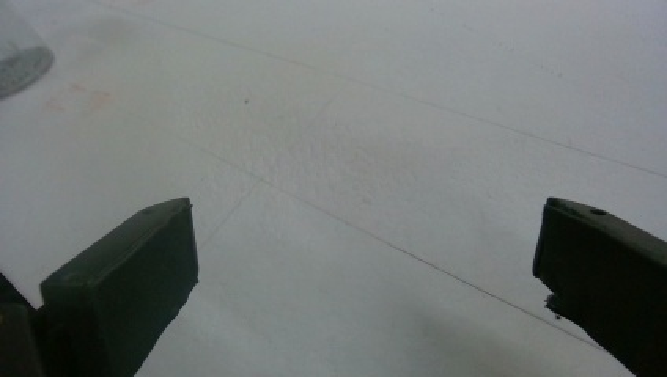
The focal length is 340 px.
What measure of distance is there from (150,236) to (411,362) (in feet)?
0.348

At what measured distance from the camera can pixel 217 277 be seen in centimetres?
15.8

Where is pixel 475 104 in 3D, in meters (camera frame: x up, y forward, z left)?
(0.050, 0.202, -0.085)

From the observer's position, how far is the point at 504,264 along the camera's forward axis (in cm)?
14.6

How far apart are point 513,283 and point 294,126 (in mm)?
141

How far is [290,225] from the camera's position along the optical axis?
16.9 cm

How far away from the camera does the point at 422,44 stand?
24.1 cm

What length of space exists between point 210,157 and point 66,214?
0.083 metres

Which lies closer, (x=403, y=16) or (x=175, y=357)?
(x=175, y=357)

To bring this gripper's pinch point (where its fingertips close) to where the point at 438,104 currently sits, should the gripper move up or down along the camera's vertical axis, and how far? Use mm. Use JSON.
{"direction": "up", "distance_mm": 57}

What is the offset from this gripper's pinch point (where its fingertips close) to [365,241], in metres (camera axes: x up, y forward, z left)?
(-0.018, 0.047, -0.006)

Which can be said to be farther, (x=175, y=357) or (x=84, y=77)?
(x=84, y=77)

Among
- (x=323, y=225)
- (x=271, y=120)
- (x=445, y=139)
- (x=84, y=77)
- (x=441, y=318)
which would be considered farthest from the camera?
(x=84, y=77)

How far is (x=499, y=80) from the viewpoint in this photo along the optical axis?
0.212 m

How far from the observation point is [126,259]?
62mm

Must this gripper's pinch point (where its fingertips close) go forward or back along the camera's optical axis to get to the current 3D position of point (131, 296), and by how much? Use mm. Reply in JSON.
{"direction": "back", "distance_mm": 49}

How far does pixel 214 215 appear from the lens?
0.581ft

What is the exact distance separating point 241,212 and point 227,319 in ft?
0.175

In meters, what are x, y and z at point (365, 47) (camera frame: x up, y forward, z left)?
(0.101, 0.246, -0.024)

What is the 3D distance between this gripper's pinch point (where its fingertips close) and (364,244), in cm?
5.1

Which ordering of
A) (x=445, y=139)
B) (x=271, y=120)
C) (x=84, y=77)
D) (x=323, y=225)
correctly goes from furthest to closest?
1. (x=84, y=77)
2. (x=271, y=120)
3. (x=445, y=139)
4. (x=323, y=225)

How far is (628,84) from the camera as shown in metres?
0.198

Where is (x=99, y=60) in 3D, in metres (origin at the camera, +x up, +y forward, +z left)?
(0.104, 0.276, 0.190)

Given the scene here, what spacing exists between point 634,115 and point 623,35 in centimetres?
7.7

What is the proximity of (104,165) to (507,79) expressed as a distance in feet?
0.831

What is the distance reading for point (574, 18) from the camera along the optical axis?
0.789 ft

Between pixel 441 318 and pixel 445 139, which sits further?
pixel 445 139
